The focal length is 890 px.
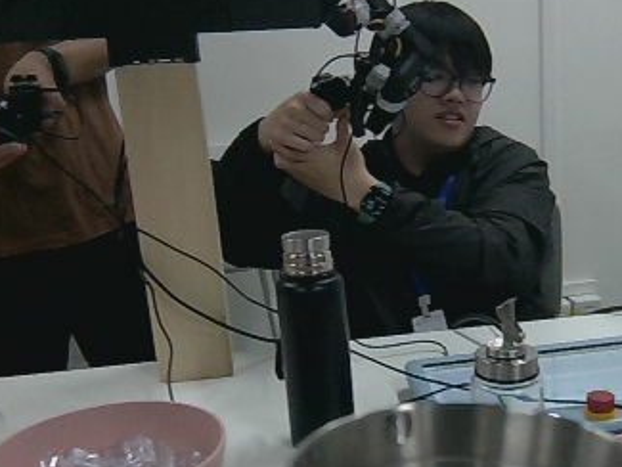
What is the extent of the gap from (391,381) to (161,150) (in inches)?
15.60

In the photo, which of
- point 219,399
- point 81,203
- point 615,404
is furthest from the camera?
point 81,203

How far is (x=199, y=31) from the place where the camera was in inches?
42.32

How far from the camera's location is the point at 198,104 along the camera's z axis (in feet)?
3.589

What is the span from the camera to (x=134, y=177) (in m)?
1.103

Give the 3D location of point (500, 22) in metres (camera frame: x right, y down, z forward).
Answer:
(0.530, -0.590, 2.500)

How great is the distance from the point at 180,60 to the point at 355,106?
0.214 m

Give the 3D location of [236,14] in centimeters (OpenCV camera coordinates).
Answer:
(-8.6, -25.5, 107.4)

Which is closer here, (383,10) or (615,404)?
(615,404)

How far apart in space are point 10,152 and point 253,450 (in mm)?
564

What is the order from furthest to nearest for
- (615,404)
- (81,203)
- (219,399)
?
(81,203), (219,399), (615,404)

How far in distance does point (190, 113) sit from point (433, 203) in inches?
14.66

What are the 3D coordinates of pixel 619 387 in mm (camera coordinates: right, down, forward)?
(336, 167, 939)

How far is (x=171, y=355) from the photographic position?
1.047 m

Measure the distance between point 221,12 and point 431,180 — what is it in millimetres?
588

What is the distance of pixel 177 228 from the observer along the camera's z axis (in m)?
1.113

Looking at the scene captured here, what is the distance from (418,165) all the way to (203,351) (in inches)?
22.27

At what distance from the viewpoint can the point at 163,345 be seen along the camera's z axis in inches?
44.74

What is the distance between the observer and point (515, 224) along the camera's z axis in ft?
4.378

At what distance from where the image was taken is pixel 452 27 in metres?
1.377

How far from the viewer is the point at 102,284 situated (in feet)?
5.049

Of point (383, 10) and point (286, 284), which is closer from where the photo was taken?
point (286, 284)

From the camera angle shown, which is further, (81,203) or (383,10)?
(81,203)
